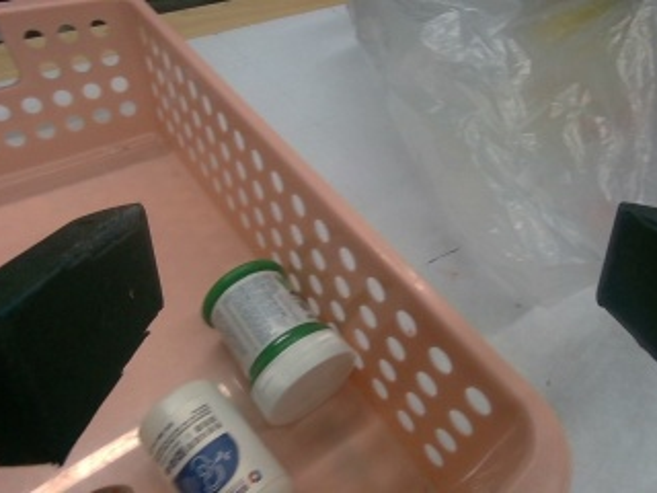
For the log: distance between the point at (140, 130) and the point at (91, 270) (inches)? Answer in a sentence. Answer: Going straight from the point at (140, 130) to the point at (91, 270) covers 9.5 inches.
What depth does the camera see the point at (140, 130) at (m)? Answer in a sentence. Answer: The point at (140, 130) lies at roughly 0.282 meters from the camera.
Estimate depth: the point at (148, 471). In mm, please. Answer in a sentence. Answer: The z-distance from the camera to the point at (148, 471) is 168 millimeters.
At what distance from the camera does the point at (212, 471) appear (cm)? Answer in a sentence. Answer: The z-distance from the camera to the point at (212, 471) is 14.1 centimeters.
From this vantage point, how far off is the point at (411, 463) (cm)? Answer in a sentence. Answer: In camera coordinates, the point at (411, 463) has a depth of 17.0 centimeters.
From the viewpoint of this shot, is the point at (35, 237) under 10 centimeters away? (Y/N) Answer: N
